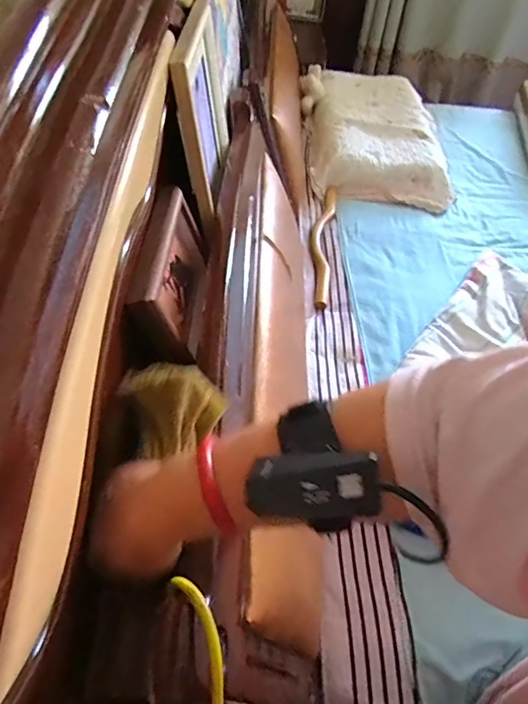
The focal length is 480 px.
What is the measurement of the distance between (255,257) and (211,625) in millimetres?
491

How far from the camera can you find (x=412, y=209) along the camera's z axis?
47.68 inches

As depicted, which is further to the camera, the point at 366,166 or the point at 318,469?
the point at 366,166

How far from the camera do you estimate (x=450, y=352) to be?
35.02 inches

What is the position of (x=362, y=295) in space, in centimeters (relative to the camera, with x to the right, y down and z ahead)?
(20.8, -12.0, 100.7)

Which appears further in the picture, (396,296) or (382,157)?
(382,157)

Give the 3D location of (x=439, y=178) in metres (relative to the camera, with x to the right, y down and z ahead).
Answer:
(0.457, -0.452, 1.227)

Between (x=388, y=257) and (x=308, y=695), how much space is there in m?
0.84

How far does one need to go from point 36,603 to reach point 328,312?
77.3 cm

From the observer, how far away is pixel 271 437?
0.986 ft

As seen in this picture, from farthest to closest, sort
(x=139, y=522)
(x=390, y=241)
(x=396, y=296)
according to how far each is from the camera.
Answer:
(x=390, y=241), (x=396, y=296), (x=139, y=522)

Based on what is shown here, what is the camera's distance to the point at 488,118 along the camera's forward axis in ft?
5.07

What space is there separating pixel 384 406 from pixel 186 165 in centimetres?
42.7

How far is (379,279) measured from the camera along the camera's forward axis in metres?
1.04

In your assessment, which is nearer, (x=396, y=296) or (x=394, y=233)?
(x=396, y=296)

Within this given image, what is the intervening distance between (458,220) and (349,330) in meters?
0.52

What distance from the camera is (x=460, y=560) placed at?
0.27 metres

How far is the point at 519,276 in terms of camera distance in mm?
1037

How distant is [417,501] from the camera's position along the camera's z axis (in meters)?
0.26

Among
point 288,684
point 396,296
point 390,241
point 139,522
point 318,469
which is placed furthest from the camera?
point 390,241

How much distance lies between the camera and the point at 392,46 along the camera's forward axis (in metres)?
1.62

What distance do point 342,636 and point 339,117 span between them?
4.087ft

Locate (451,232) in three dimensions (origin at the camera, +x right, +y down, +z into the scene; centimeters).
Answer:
(47.2, -30.0, 119.1)
